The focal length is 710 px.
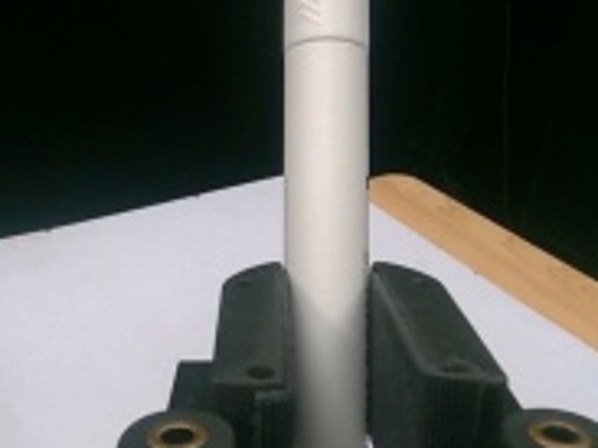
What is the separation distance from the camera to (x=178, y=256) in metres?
0.513

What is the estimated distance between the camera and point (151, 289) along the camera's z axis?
0.473m

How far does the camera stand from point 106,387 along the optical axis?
1.250 feet

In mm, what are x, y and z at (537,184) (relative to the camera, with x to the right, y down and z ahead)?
(605, -97, 1874)

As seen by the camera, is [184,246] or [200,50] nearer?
[184,246]

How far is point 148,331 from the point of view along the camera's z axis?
0.431 m

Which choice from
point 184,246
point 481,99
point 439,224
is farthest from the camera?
point 481,99

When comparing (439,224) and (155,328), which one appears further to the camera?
(439,224)

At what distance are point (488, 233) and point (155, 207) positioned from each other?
0.924 ft

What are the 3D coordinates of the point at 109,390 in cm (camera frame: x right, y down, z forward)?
(-10.5, 9.2, 38.0)

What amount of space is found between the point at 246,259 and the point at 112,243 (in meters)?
0.101

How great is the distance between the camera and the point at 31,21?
71.7cm

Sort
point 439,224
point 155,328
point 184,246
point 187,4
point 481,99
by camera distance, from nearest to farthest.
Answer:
point 155,328 < point 184,246 < point 439,224 < point 187,4 < point 481,99

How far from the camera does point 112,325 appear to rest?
17.00 inches

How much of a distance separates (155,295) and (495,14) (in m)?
1.338

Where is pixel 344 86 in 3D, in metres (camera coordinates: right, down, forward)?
(0.006, -0.017, 0.093)

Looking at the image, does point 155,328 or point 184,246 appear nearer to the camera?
point 155,328

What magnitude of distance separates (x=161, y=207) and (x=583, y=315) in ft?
1.081

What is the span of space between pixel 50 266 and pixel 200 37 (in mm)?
435

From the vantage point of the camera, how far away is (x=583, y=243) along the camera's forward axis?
1.847 meters

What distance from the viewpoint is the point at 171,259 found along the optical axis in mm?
507

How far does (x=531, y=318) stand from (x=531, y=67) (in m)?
1.437

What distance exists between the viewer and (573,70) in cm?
173.7
